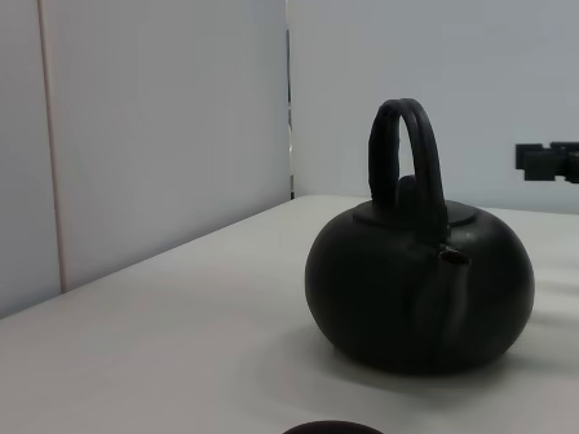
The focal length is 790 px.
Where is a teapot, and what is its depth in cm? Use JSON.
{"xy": [420, 278], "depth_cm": 40.6}
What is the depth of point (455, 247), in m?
0.42
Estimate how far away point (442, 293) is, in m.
0.41
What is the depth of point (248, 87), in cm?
86.6
